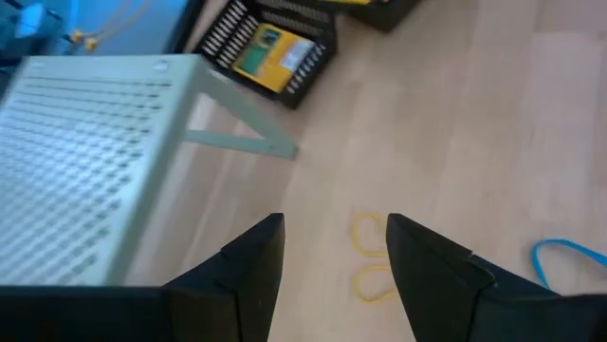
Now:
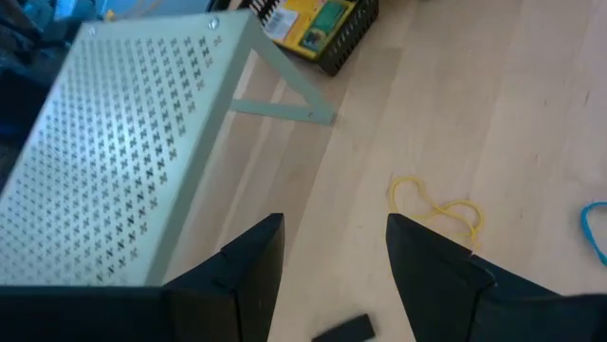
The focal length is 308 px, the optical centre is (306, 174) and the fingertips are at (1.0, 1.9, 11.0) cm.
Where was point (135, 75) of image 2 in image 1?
[81, 115]
